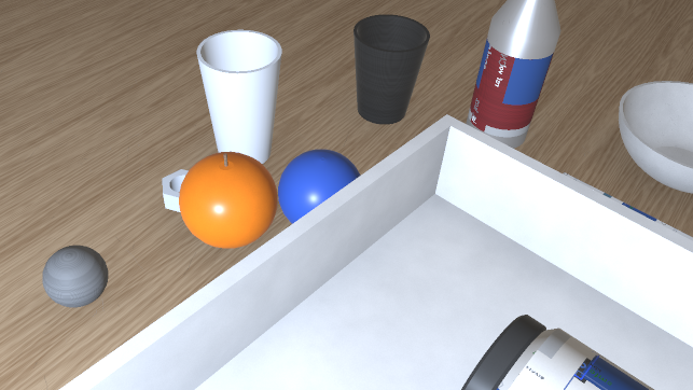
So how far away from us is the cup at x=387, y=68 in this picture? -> 0.564 m
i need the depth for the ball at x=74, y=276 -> 0.408 m
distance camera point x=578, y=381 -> 0.319 m
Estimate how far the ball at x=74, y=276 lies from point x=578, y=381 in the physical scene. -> 0.309 m
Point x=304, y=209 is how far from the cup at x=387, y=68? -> 0.174 m
